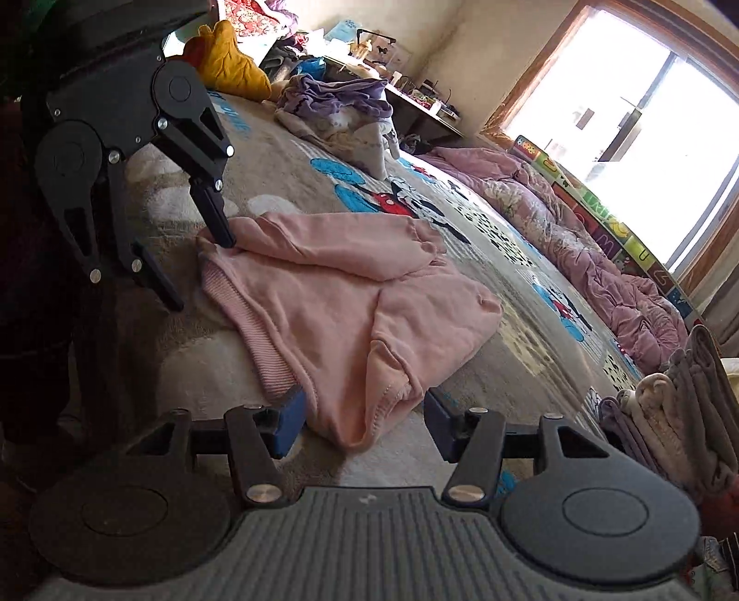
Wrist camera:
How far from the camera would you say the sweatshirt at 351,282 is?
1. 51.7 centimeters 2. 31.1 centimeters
2
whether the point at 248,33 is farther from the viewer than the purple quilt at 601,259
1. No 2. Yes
1
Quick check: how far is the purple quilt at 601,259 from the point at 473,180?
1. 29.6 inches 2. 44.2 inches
1
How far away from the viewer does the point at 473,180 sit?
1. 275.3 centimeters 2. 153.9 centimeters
2
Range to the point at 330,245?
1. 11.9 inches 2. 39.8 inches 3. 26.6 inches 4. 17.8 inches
1
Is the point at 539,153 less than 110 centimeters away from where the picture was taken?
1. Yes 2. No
2
